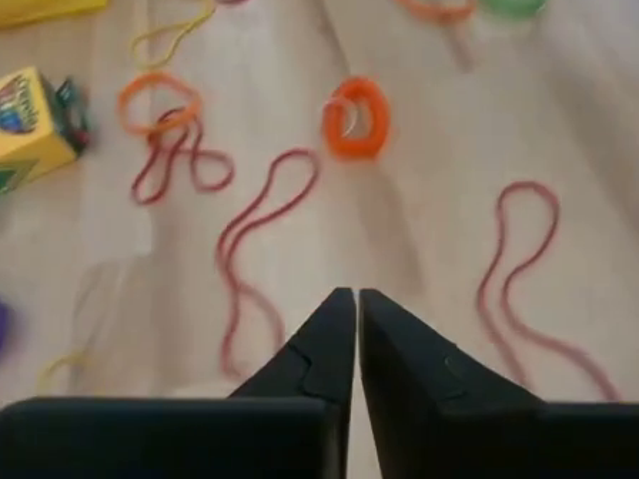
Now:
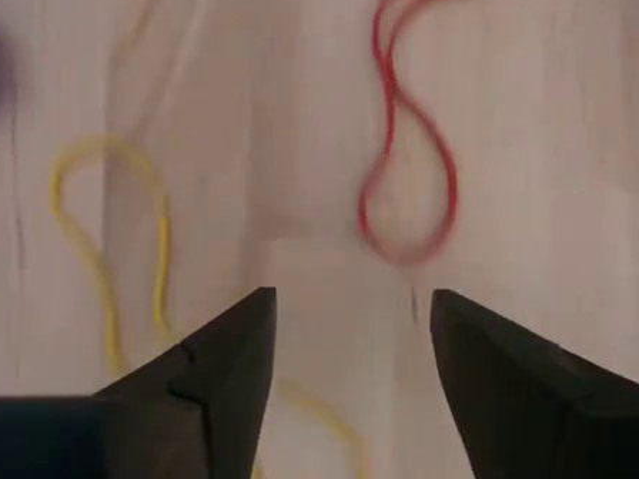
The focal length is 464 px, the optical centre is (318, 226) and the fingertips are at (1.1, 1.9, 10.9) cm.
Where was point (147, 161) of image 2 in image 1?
[95, 361]
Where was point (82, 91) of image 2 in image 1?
[56, 332]
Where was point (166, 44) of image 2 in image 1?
[104, 294]
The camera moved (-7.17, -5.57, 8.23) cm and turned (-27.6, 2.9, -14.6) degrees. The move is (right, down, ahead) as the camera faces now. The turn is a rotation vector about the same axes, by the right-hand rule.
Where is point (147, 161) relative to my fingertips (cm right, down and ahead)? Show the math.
In image 1: (95, 361)
Lens distortion: small
Without the rotation = (95, 361) rotated by (27.6, -2.9, 14.6) degrees = (65, 69)
Disparity in y = 69 - 161 = -92 px
Pixels from centre = 69 - 226 = -157 px
Depth = (focal length · move down - pixels from centre · move ahead) / disparity = (464 · (-5.57) - (-157) · 8.23) / (-92) = (-2584.48 - (-1292.11)) / (-92) = -1292.37 / (-92) = 14.0 cm
Right of the camera = (x - centre x) · depth / focal length = (147 - 318) · 14.0 / 464 = -5.2 cm
Down from the camera = (y - centre y) · depth / focal length = (161 - 226) · 14.0 / 464 = -2.0 cm
Offset = (right, down, depth) - fingertips = (-5.2, -2.0, 14.0) - (1.1, 1.9, 10.9) = (-6.3, -3.9, 3.1) cm
Would closing now pinch that exact spot? no
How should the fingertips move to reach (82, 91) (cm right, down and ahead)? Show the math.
In image 1: (56, 332)
Lens distortion: small
Without the rotation = (56, 332) rotated by (27.6, -2.9, 14.6) degrees = (22, 26)
Disparity in y = 26 - 91 = -65 px
Pixels from centre = 26 - 226 = -200 px
Depth = (focal length · move down - pixels from centre · move ahead) / disparity = (464 · (-5.57) - (-200) · 8.23) / (-65) = (-2584.48 - (-1646)) / (-65) = -938.48 / (-65) = 14.4 cm
Right of the camera = (x - centre x) · depth / focal length = (82 - 318) · 14.4 / 464 = -7.3 cm
Down from the camera = (y - centre y) · depth / focal length = (91 - 226) · 14.4 / 464 = -4.2 cm
Offset = (right, down, depth) - fingertips = (-7.3, -4.2, 14.4) - (1.1, 1.9, 10.9) = (-8.4, -6.1, 3.5) cm
Would closing now pinch that exact spot? no
